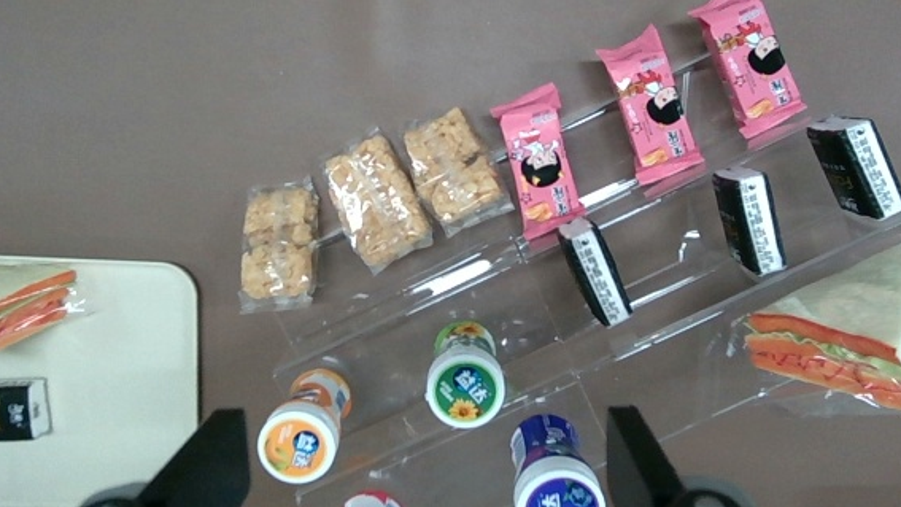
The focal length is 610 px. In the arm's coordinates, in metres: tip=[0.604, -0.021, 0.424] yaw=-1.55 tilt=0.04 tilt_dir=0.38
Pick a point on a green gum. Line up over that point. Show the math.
Green gum: at (466, 380)
Where the gripper would land: (468, 223)
Gap right in the picture ≈ -0.002 m
Gap up in the picture ≈ -0.099 m
Picture right, in the arm's axes = (cos(yaw), sin(yaw)) = (cos(-1.55), sin(-1.55)) = (0.021, -1.000)
Picture up, in the arm's axes = (-sin(yaw), cos(yaw)) = (1.000, 0.021)
Move = gap right × picture right + gap up × picture up = -0.002 × (0.021, -1.000) + (-0.099) × (1.000, 0.021) = (-0.099, 0.000) m
Goal = tip + move = (0.604, -0.021) + (-0.099, 0.000) = (0.505, -0.021) m
Length of the move = √((-0.099)² + 0.000²) = 0.099 m
Already lined up (within 0.02 m)? 0.099 ≥ 0.02, so no
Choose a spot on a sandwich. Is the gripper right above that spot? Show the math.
Sandwich: at (852, 329)
Where the gripper would land: (468, 223)
Gap right in the picture ≈ 0.234 m
Gap up in the picture ≈ -0.049 m
Picture right, in the arm's axes = (cos(yaw), sin(yaw)) = (cos(-1.55), sin(-1.55)) = (0.021, -1.000)
Picture up, in the arm's axes = (-sin(yaw), cos(yaw)) = (1.000, 0.021)
Move = gap right × picture right + gap up × picture up = 0.234 × (0.021, -1.000) + (-0.049) × (1.000, 0.021) = (-0.044, -0.235) m
Goal = tip + move = (0.604, -0.021) + (-0.044, -0.235) = (0.560, -0.256) m
Length of the move = √((-0.044)² + (-0.235)²) = 0.239 m
Lined up (within 0.02 m)? 0.239 ≥ 0.02, so no
